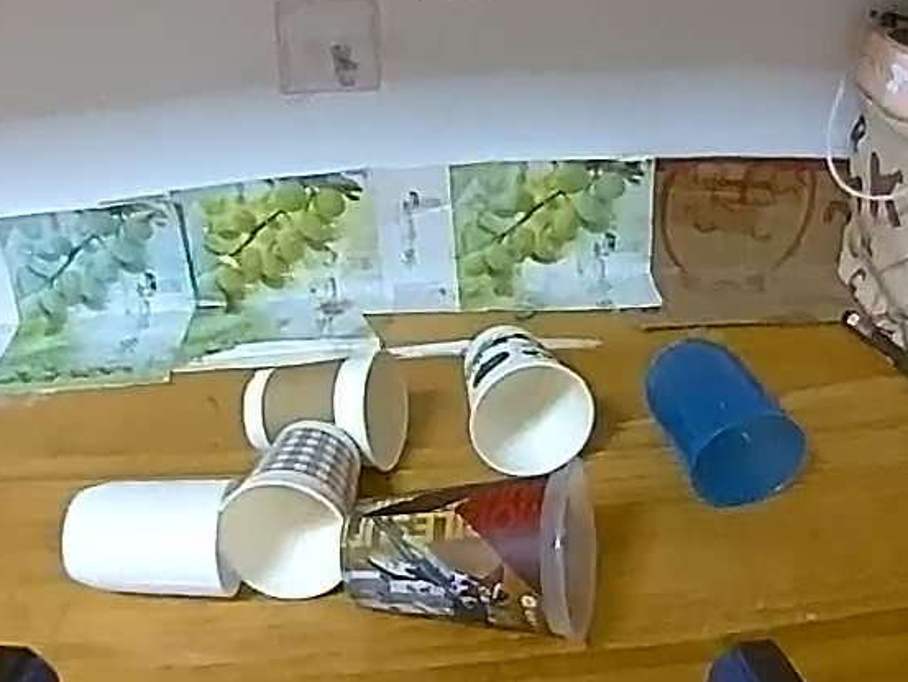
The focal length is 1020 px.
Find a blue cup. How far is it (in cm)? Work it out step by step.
Pixel: (723, 423)
Endpoints: (673, 446), (767, 395)
Size in pixels = √((767 − 673)² + (446 − 395)²) = 107 px
Real size ≈ 6.0 cm
Distance = focal length × real size ÷ size in pixels = 1020 × 6.0 ÷ 107 = 57.2 cm
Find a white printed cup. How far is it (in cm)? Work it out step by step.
Pixel: (522, 401)
Endpoints: (468, 405), (591, 394)
Size in pixels = √((591 − 468)² + (405 − 394)²) = 123 px
Real size ≈ 7.2 cm
Distance = focal length × real size ÷ size in pixels = 1020 × 7.2 ÷ 123 = 59.7 cm
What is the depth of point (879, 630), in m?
0.461
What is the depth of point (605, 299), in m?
0.761
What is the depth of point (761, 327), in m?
0.711
